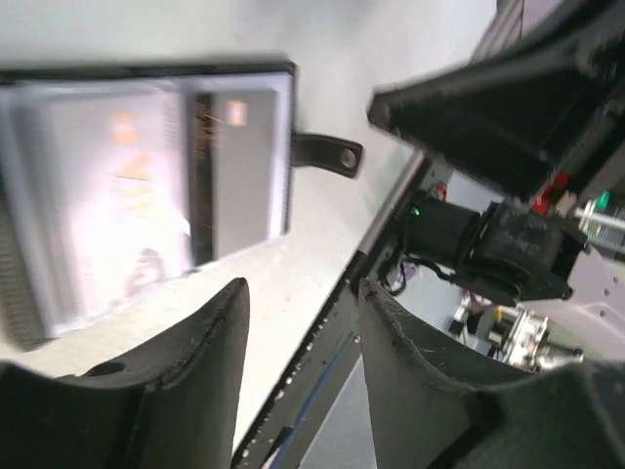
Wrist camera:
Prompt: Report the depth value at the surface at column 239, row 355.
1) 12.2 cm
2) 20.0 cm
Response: 1

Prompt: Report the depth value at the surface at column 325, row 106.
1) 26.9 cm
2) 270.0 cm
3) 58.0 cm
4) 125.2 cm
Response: 1

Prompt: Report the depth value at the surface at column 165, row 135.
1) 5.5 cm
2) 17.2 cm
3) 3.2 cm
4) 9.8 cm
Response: 2

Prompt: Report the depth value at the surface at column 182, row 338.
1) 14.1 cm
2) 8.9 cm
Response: 2

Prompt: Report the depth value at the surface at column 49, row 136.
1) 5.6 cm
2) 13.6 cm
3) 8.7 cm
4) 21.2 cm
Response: 2

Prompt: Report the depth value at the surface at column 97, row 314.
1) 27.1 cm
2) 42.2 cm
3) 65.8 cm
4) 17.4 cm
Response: 4

